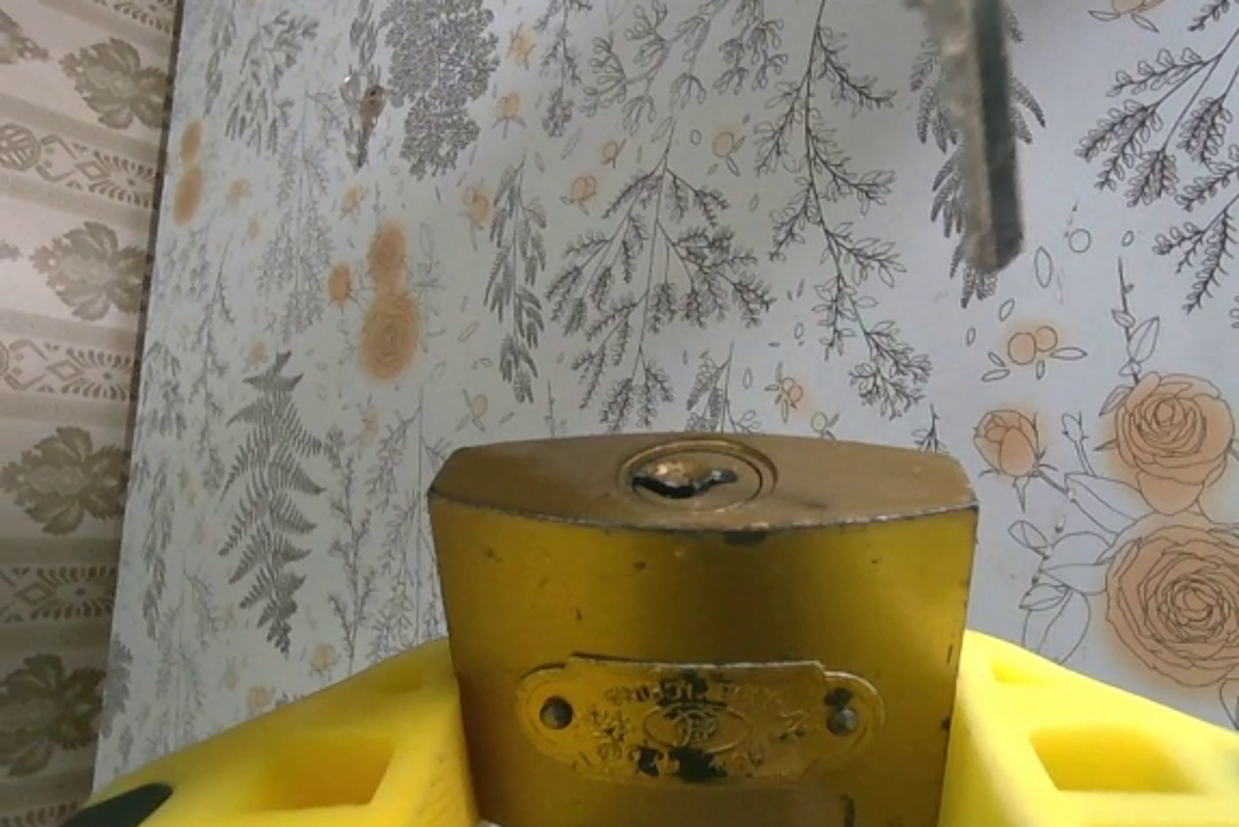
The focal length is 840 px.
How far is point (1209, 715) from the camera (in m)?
0.19
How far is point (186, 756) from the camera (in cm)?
6.9
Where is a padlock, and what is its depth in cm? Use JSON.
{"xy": [702, 657], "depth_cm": 7.1}
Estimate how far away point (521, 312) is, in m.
0.35
